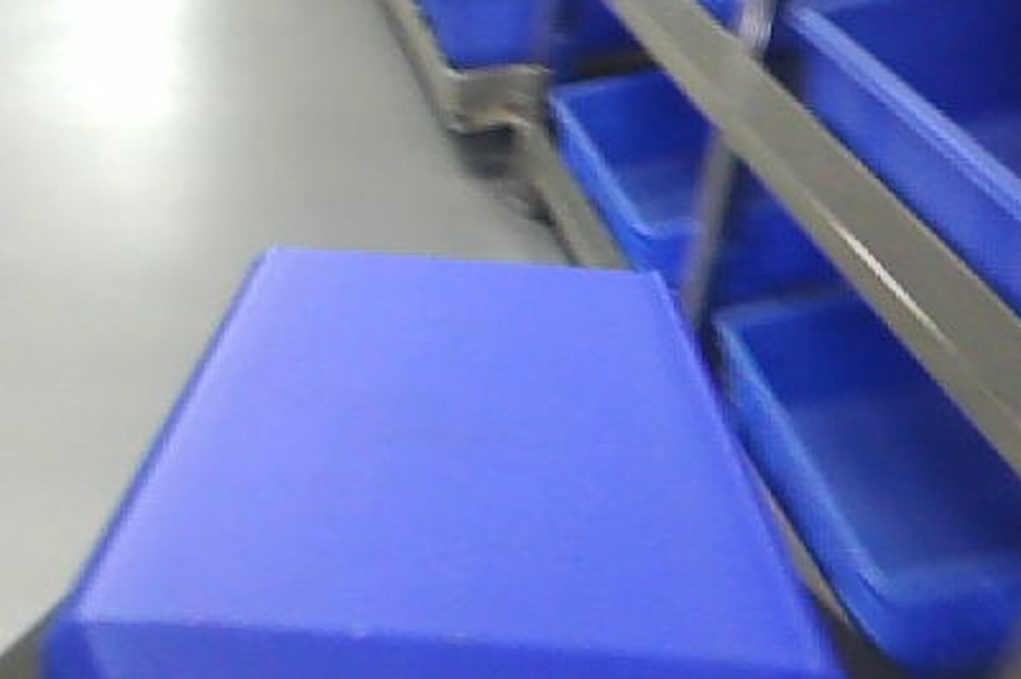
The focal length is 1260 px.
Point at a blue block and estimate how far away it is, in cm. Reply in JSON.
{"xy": [447, 496], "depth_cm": 9.2}
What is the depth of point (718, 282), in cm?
153.6
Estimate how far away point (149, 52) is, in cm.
267.3
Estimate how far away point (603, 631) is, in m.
0.079
